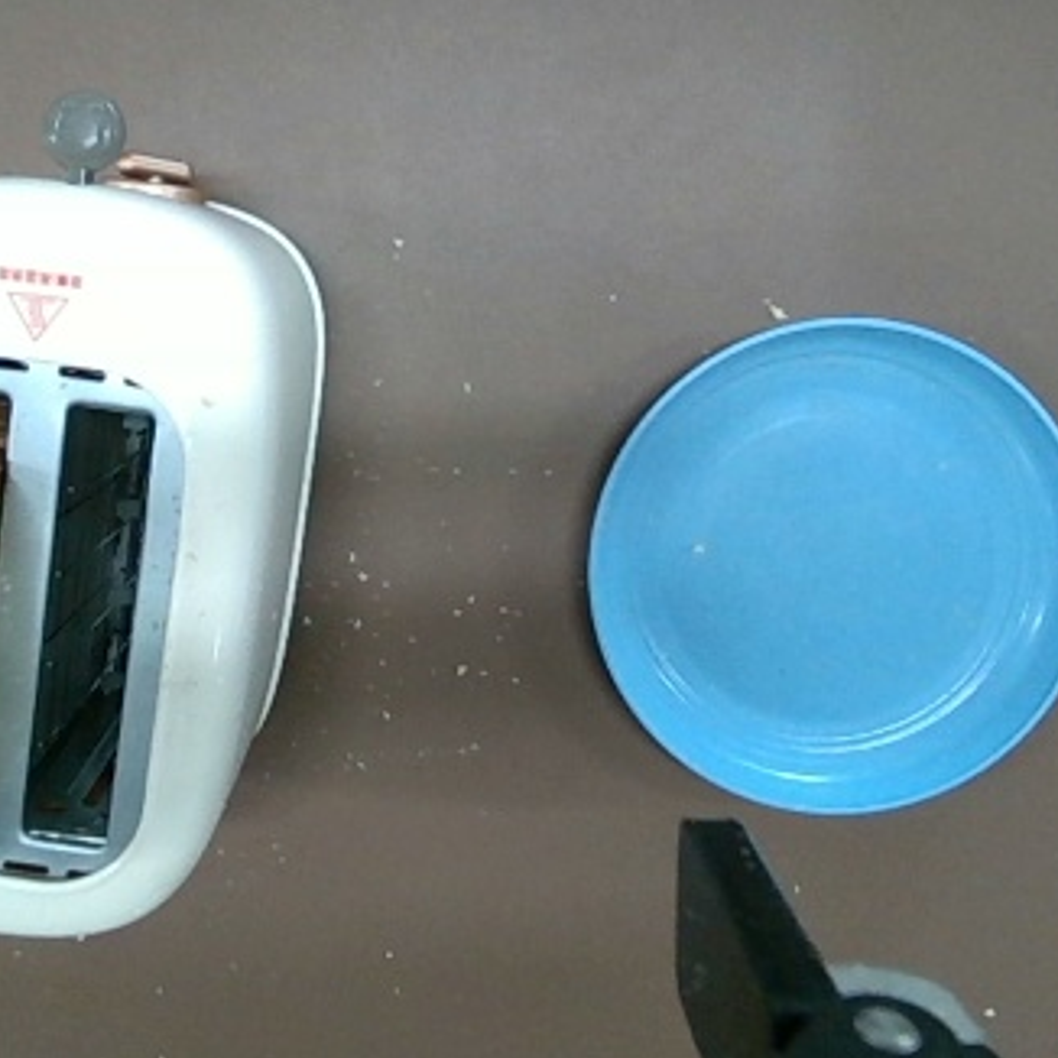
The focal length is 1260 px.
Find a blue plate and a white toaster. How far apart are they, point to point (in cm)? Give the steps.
Blue plate: at (845, 550), depth ≈ 50.6 cm
White toaster: at (137, 316), depth ≈ 34.7 cm
Gap in the image plane ≈ 26.8 cm
Depth gap = 50.6 − 34.7 = 15.9 cm
Distance = √(gap in the image plane² + depth gap²) = √(26.8² + 15.9²) = 31.2 cm
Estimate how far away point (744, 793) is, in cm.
49.9
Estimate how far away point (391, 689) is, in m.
0.520
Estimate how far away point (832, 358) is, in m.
0.493
